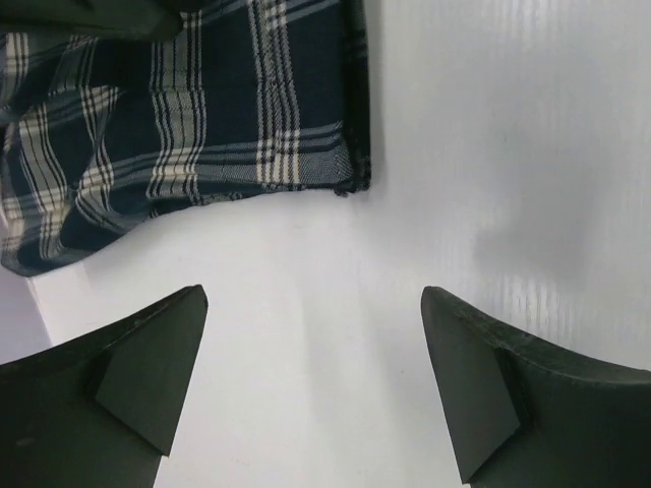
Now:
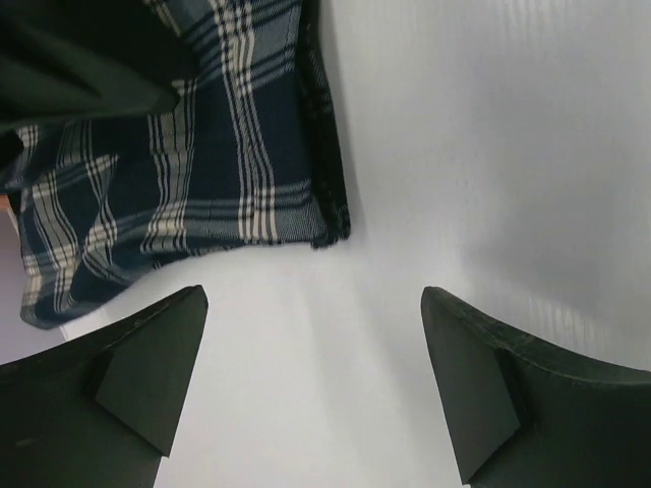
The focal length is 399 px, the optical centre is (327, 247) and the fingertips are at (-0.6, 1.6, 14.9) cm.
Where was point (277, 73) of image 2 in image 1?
[319, 6]
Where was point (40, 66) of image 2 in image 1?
out of view
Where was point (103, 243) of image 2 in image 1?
[98, 187]
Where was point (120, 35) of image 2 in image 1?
out of view
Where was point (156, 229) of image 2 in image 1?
[162, 174]
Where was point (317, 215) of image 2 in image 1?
[345, 159]
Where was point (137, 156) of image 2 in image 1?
[138, 93]
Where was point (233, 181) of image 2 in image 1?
[251, 123]
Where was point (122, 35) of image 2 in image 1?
out of view
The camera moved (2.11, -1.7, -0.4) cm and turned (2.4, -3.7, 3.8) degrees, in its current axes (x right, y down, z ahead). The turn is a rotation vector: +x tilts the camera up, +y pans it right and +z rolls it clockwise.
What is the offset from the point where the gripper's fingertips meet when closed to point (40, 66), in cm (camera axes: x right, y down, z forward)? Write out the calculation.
In image 1: out of view, so can't triangulate
Depth ~ 17.0 cm
Right of the camera ~ -12.4 cm
Down from the camera ~ -7.8 cm
From the fingertips = (right, down, depth) - fingertips = (-12.4, -7.8, 17.0) - (-0.6, 1.6, 14.9) = (-11.8, -9.4, 2.1) cm
Would the fingertips close on that exact spot? no
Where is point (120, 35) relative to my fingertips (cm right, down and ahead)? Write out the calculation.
In image 1: out of view, so can't triangulate
Depth ~ 17.6 cm
Right of the camera ~ -9.3 cm
Down from the camera ~ -9.5 cm
From the fingertips = (right, down, depth) - fingertips = (-9.3, -9.5, 17.6) - (-0.6, 1.6, 14.9) = (-8.7, -11.1, 2.7) cm
Would the fingertips close on that exact spot? no
